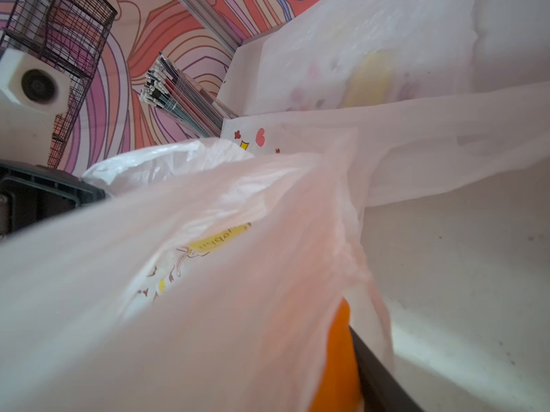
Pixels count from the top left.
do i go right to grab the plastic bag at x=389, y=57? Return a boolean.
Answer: true
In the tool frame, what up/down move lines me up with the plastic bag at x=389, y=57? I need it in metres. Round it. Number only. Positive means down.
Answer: -0.11
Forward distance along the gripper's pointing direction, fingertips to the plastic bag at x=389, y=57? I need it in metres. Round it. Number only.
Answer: 0.28
